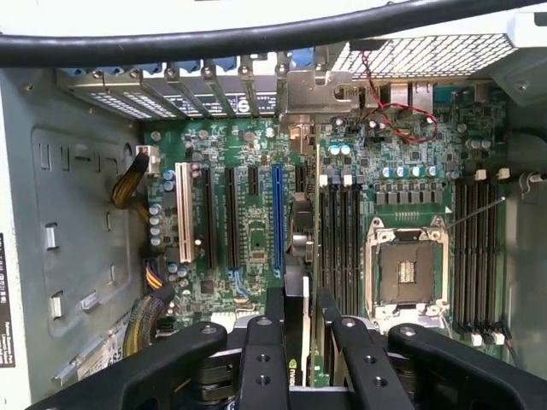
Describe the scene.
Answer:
An open metal computer case is seen from above, with green circuit boards, slots and a square processor socket inside. A black gripper reaches in from the bottom edge. A thick black cable crosses the top, and bundled wires run down the left side.
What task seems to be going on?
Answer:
Working on computer hardware
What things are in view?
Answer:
There is an open computer case, green circuit boards, expansion and memory slots, a processor socket, several cables and a black gripper.
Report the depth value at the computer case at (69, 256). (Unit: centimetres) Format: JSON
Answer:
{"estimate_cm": 19.5}
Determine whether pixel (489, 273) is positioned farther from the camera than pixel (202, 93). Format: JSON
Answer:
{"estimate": true}
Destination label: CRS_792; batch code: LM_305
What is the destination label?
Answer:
The destination label is CRS_792.
